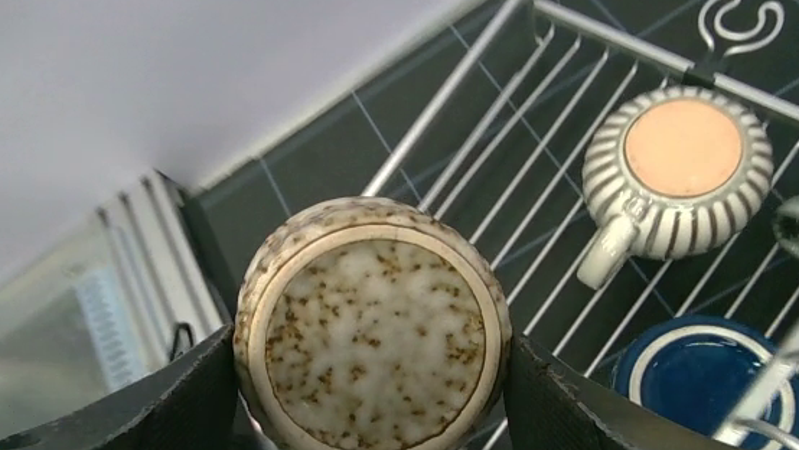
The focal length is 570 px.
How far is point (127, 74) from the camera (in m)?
0.475
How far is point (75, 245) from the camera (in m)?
0.589
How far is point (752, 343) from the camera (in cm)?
26.6
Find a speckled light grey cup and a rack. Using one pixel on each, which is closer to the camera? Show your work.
Speckled light grey cup: pixel (372, 336), depth ≈ 13.0 cm
Rack: pixel (587, 62), depth ≈ 46.7 cm
Comparison: 13.0 < 46.7
Closer to the camera: speckled light grey cup
